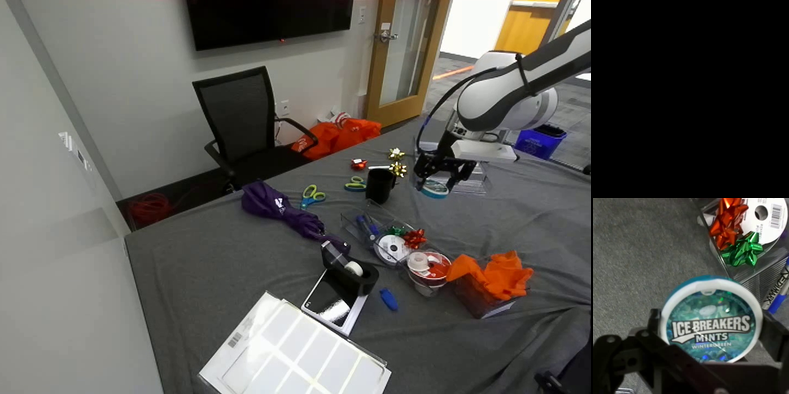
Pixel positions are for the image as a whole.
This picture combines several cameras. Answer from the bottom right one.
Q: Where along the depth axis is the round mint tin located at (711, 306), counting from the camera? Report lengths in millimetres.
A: Close to 148mm.
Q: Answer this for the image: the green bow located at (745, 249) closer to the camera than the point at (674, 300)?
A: No.
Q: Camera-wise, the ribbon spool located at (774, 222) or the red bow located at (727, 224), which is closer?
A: Pretty sure it's the red bow.
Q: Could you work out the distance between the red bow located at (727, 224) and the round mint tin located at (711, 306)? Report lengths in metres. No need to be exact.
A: That's roughly 0.14m.
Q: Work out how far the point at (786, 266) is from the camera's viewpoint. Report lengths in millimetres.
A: Roughly 304mm.
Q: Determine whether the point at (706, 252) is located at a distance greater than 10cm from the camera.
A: Yes.
